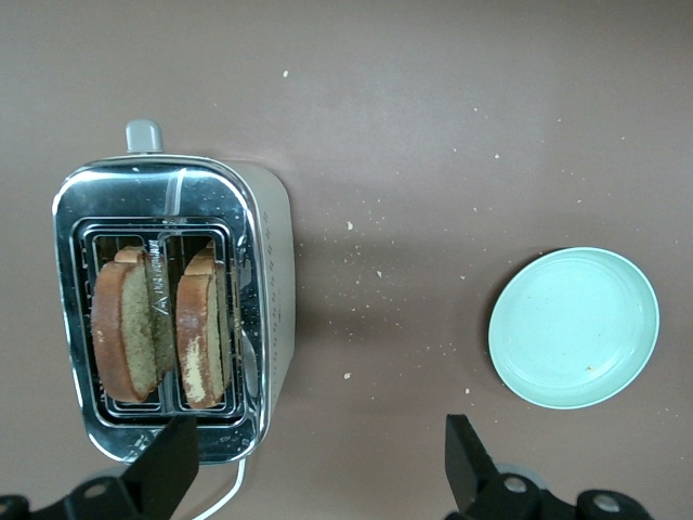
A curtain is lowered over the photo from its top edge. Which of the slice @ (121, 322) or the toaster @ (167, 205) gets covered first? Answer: the toaster
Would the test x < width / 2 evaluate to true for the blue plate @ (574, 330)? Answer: no
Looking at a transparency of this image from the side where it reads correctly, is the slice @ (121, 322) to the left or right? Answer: left
